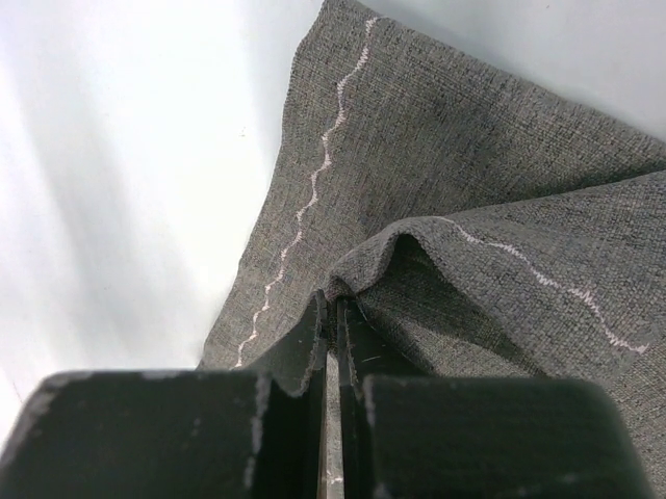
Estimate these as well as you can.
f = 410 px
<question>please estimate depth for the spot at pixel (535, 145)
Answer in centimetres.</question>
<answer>15.1 cm</answer>
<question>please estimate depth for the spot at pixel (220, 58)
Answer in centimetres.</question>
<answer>20.2 cm</answer>
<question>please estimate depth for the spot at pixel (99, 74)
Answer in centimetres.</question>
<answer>24.3 cm</answer>
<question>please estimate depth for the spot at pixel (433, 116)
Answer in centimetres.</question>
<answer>16.6 cm</answer>
